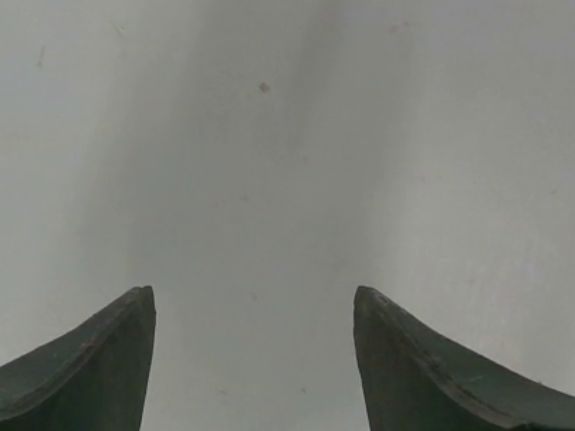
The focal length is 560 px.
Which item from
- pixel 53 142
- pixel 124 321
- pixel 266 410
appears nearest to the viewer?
pixel 124 321

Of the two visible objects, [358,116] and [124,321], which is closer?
[124,321]

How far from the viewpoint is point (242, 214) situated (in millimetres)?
226

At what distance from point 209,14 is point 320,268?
0.383 ft

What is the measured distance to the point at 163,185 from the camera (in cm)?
23.2

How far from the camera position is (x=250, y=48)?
9.16 inches

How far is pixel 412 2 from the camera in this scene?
0.225m

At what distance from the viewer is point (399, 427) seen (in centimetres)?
10.3

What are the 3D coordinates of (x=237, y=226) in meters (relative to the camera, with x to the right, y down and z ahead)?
(-0.020, 0.004, 0.226)

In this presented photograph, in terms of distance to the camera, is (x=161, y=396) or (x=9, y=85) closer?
(x=161, y=396)

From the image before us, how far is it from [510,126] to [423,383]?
0.500ft

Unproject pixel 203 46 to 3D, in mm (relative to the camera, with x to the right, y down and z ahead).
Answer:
(-36, -72, 236)

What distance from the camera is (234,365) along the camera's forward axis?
22.1cm

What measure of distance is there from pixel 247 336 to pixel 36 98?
5.61 inches

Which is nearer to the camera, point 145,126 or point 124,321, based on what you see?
point 124,321

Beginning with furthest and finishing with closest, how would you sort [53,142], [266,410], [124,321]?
[53,142]
[266,410]
[124,321]

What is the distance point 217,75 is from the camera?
234 mm

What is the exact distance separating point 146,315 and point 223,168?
9.9 cm

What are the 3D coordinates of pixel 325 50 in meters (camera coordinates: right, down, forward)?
(0.015, -0.067, 0.228)

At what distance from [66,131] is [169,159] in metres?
0.051

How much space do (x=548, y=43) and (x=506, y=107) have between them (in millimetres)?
28

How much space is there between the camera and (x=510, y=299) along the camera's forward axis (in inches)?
8.23

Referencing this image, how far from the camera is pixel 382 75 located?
224 millimetres
